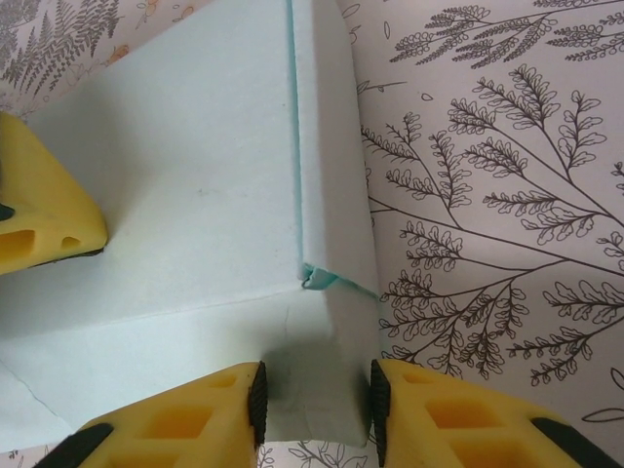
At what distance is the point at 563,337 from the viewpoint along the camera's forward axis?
0.297 feet

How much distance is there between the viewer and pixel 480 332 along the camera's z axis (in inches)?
3.91

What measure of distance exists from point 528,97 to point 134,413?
12.6cm

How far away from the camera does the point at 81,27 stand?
10.77 inches

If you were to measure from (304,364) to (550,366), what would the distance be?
0.059 metres

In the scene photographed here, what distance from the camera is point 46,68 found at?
0.928 ft

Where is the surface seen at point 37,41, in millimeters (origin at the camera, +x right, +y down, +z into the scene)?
(-226, -156, 307)

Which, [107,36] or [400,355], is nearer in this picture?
[400,355]

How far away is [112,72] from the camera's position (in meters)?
0.161

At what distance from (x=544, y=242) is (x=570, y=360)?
1.15 inches

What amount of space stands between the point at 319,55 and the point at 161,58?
0.234 ft

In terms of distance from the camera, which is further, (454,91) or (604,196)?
(454,91)

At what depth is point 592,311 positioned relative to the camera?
8.9 centimetres

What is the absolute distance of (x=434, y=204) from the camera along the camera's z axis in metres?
0.115

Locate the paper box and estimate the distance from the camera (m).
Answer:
(186, 186), 0.120 m

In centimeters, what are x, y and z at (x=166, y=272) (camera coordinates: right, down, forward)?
(-4.4, 1.2, 11.3)

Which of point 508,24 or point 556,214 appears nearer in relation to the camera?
point 556,214

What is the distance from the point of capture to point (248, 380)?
78 millimetres
